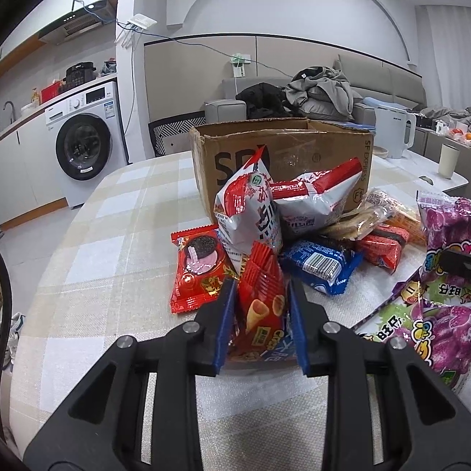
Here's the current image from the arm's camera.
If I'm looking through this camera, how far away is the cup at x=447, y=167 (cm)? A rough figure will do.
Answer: 67
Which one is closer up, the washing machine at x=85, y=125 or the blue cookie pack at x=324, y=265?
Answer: blue cookie pack
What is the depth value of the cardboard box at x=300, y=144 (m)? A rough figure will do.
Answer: 0.21
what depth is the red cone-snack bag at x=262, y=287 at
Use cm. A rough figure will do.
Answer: 11
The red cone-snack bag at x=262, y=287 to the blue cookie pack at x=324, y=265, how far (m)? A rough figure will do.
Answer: 0.08
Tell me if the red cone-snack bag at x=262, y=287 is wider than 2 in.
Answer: no
